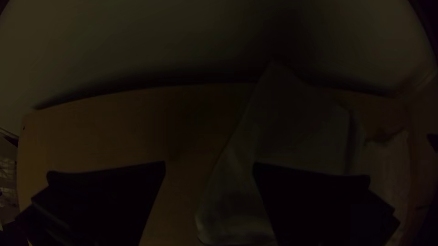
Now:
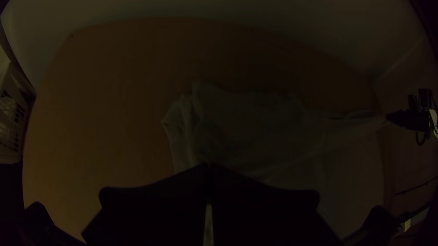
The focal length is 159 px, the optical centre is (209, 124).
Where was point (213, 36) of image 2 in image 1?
[227, 127]
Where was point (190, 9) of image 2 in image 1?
[170, 55]
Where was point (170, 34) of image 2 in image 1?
[138, 131]
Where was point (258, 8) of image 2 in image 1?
[312, 41]
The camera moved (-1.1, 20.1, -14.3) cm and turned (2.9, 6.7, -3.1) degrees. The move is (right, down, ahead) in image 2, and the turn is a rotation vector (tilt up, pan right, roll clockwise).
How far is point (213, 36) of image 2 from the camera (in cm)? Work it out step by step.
Same point in image 1: (227, 127)
Lens distortion: too large to triangulate
Depth ~ 30.2 cm
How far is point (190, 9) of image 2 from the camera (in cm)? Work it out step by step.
Same point in image 1: (170, 55)
Lens distortion: too large to triangulate
Depth ~ 29.3 cm
